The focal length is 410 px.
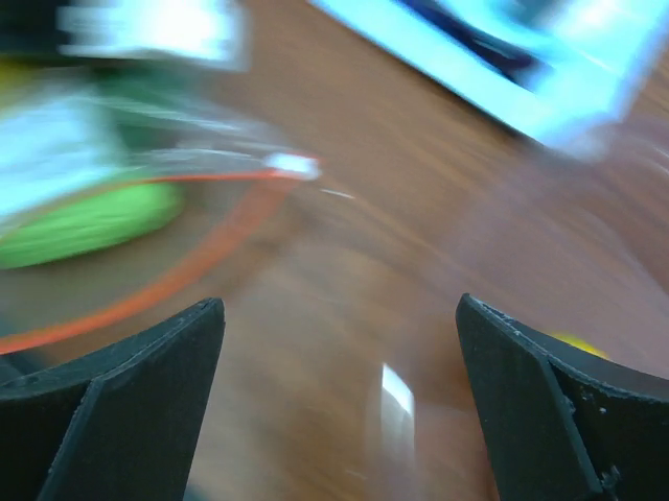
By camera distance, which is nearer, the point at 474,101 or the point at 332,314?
the point at 332,314

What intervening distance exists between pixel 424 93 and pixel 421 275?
173mm

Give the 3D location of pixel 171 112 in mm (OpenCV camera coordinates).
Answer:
(-141, -120, 338)

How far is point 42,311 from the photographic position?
0.926 feet

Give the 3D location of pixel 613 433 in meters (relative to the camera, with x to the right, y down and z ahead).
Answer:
(0.042, 0.028, 0.063)

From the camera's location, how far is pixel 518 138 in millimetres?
377

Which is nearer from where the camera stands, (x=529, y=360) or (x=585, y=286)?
(x=529, y=360)

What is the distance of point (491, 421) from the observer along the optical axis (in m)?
0.11

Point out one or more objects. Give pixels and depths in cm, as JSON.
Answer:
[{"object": "zipper strip", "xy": [189, 266], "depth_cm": 30.5}]

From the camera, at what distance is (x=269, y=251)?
31.6 centimetres

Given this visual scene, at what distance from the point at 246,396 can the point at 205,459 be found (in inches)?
1.86

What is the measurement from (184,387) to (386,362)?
0.21 meters

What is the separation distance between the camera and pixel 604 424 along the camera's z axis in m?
0.07

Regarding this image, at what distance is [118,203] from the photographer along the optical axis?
257mm

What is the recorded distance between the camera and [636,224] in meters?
0.37

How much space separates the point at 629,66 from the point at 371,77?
273 mm

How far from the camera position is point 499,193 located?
357 millimetres

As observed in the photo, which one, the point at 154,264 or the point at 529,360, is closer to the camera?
the point at 529,360
